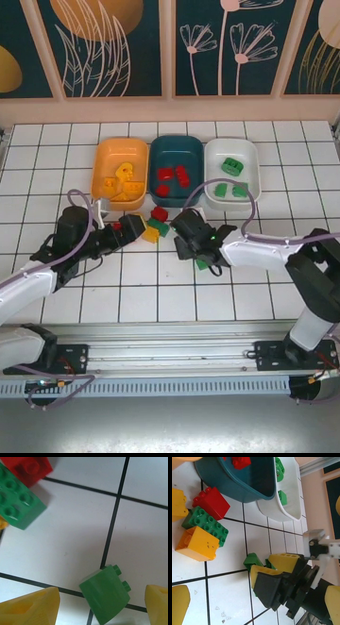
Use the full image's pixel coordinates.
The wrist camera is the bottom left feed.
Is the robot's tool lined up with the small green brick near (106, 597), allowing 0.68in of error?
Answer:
yes
